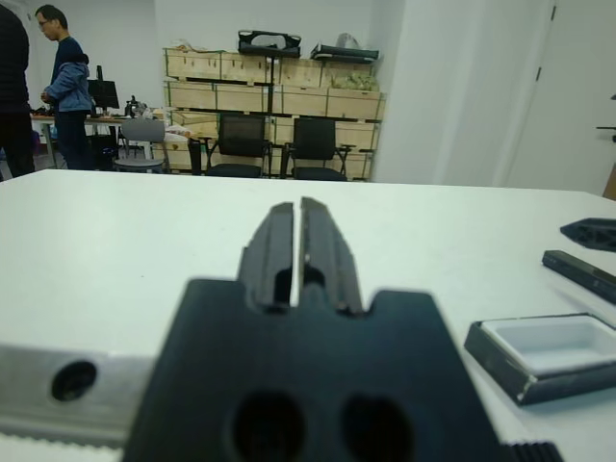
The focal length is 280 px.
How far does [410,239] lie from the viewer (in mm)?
418

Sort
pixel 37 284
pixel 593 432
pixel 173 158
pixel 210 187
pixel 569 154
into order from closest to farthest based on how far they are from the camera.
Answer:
pixel 593 432 < pixel 37 284 < pixel 210 187 < pixel 569 154 < pixel 173 158

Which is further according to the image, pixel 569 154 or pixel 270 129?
pixel 270 129

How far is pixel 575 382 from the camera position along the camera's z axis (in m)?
0.186

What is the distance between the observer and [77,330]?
0.225 metres

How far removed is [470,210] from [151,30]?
4.268 metres

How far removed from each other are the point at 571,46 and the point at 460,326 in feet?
11.307

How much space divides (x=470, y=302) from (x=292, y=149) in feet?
9.955

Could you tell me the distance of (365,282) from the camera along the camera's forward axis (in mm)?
310

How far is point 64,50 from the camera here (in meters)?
2.193

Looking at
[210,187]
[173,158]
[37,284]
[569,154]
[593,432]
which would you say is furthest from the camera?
[173,158]

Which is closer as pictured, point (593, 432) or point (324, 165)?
point (593, 432)

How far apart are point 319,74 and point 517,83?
1.993 m

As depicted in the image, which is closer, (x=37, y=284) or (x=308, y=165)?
(x=37, y=284)

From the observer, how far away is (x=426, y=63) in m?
2.751

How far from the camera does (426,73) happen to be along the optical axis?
2.788 meters

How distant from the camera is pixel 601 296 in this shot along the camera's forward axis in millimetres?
305

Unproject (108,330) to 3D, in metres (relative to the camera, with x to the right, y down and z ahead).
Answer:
(-0.150, 0.079, 0.228)

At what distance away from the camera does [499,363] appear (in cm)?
19.7

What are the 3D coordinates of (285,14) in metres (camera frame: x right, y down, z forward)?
(-0.098, -2.512, 3.248)

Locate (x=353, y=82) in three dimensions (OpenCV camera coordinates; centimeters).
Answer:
(69.2, -174.3, 327.9)

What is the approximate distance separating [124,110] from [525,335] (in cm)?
453.9

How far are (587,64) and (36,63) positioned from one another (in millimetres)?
6055
